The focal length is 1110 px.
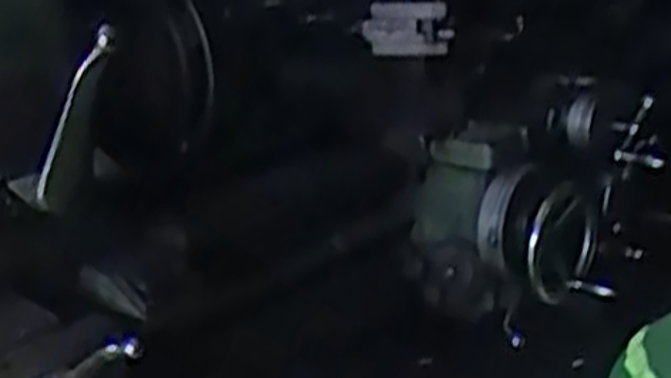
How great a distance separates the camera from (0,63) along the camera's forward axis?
1.208 metres

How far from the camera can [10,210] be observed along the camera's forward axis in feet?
4.156

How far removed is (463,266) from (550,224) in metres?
0.168

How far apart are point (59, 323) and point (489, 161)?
2.455 ft

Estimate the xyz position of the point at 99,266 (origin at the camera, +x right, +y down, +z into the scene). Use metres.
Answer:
(-0.287, 0.094, 1.365)

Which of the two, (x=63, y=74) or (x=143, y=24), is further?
(x=143, y=24)

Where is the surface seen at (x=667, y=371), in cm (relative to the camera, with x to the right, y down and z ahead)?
(53.0, 29.1, 174.5)

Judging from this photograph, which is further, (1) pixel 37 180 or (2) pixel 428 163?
(2) pixel 428 163

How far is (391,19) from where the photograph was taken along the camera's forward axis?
1.801 m

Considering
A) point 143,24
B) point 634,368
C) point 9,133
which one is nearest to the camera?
point 9,133

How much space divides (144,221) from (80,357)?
0.863ft

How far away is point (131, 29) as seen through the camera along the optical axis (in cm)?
147.0

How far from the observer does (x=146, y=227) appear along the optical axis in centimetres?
146.5

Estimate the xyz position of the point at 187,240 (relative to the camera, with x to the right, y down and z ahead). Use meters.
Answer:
(-0.193, 0.067, 1.456)

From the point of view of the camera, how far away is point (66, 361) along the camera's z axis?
125.1 cm

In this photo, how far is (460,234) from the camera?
1.757 m

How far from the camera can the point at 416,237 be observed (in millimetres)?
1839

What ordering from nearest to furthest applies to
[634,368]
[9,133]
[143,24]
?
1. [9,133]
2. [143,24]
3. [634,368]

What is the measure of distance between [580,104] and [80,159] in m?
0.789

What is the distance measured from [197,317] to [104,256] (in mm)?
143

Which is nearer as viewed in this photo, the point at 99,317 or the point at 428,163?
the point at 99,317

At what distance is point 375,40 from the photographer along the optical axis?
5.904ft

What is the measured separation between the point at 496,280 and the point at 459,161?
199 millimetres
